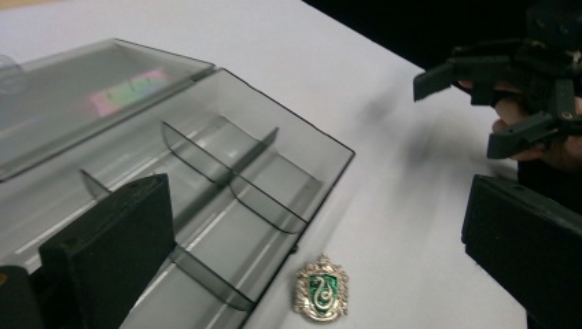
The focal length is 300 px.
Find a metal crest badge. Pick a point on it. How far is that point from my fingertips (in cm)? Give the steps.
Where the fingertips would meet: at (316, 184), depth ≈ 11.4 cm
Metal crest badge: at (321, 277), depth ≈ 18.2 cm
Forward = object depth − fingertip depth = 18.2 − 11.4 = 6.8 cm
Right of the fingertips ≈ 0.9 cm
Down from the fingertips ≈ 6.2 cm
Straight-line distance = √(forward² + right² + down²) = √(6.8² + 0.9² + 6.2²) = 9.2 cm
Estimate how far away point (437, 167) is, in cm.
31.3
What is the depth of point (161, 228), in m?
0.08
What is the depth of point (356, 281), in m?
0.20
